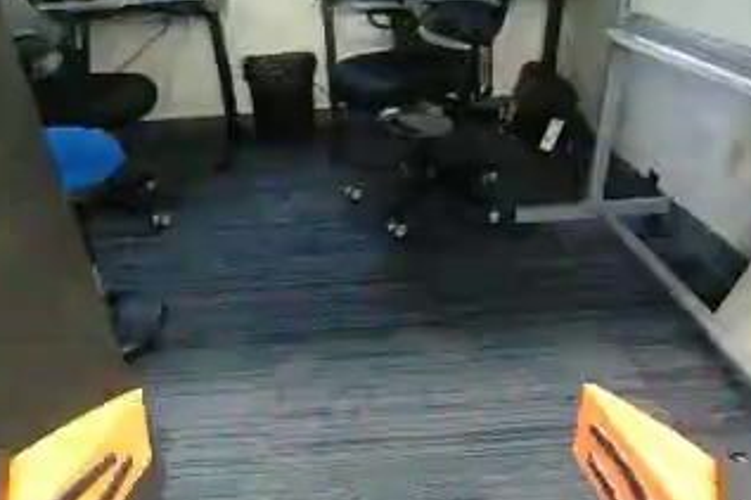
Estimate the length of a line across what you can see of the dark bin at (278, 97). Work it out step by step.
True size ≈ 29.7 cm
Edge pixels: (252, 97), (311, 97)
Size in the image = 311 − 252 = 59 px
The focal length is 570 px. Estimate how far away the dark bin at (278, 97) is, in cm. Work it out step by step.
Depth = focal length × true size / size in the image = 570 × 29.7 / 59 = 286.9 cm
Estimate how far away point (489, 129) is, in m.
2.903
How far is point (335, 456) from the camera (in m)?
1.218
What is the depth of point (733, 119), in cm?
162.8
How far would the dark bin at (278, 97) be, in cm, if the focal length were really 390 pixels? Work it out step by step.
Depth = focal length × true size / size in the image = 390 × 29.7 / 59 = 196.3 cm
